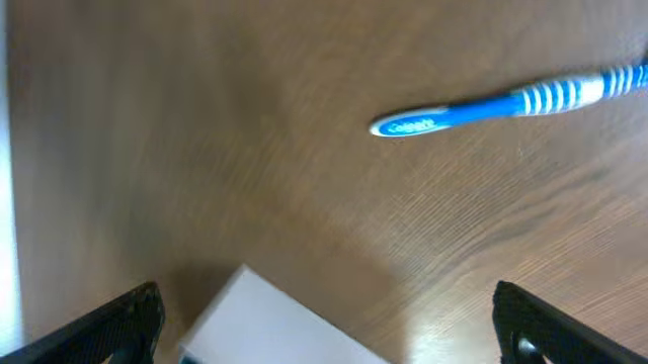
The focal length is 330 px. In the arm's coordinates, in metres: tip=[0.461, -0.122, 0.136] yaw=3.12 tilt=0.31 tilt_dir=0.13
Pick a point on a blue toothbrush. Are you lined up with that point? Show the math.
Blue toothbrush: pixel (511, 99)
Where the gripper would land: (388, 140)
Gap right in the picture ≈ 0.064 m
Gap up in the picture ≈ 0.033 m
Picture right, in the arm's axes = (cos(yaw), sin(yaw)) = (cos(3.12), sin(3.12)) = (-1.000, 0.022)
Picture up, in the arm's axes = (-sin(yaw), cos(yaw)) = (-0.022, -1.000)
Move = gap right × picture right + gap up × picture up = 0.064 × (-1.000, 0.022) + 0.033 × (-0.022, -1.000) = (-0.065, -0.032) m
Goal = tip + move = (0.461, -0.122) + (-0.065, -0.032) = (0.396, -0.154) m
Distance to move = √((-0.065)² + (-0.032)²) = 0.072 m
Lined up (within 0.02 m)? 0.072 ≥ 0.02, so no
